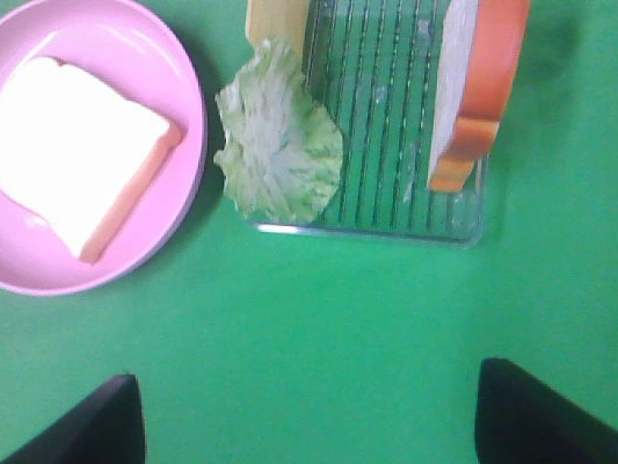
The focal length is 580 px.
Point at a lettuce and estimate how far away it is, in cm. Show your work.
Pixel: (280, 161)
Endpoints: (278, 40), (278, 220)
Size in the image = 220 - 40 = 180 px
Actual size ≈ 10.7 cm
Distance = focal length × actual size / size in the image = 580 × 10.7 / 180 = 34.5 cm
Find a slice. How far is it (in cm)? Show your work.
Pixel: (71, 150)
Endpoints: (26, 207), (109, 87)
Size in the image = √((109 - 26)² + (207 - 87)²) = 146 px
Actual size ≈ 9.8 cm
Distance = focal length × actual size / size in the image = 580 × 9.8 / 146 = 38.9 cm
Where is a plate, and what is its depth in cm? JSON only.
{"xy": [115, 40], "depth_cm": 41.5}
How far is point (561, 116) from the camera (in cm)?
34.7
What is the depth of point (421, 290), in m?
0.35
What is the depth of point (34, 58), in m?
0.43
